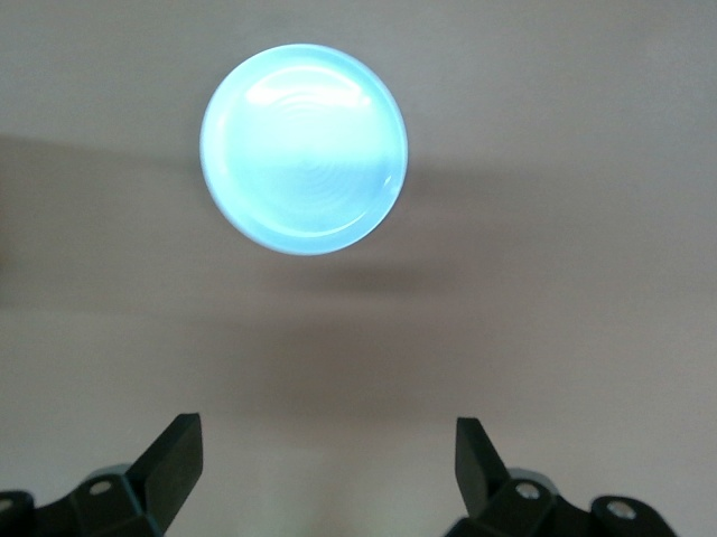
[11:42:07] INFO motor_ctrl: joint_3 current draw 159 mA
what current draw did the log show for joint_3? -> 159 mA
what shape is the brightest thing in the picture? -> round, like a disc
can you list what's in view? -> a pale blue plate, two black gripper fingers, a plain light surface
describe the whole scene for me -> a shiny pale blue plate sits on a plain greyish-beige surface with soft shadows across it. two black gripper fingers with visible screws reach in from the bottom corners, and nothing is between them.
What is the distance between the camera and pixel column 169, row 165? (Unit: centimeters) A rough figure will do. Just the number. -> 41
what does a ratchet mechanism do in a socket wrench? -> it lets the handle swing back freely while only turning the fastener in one direction.
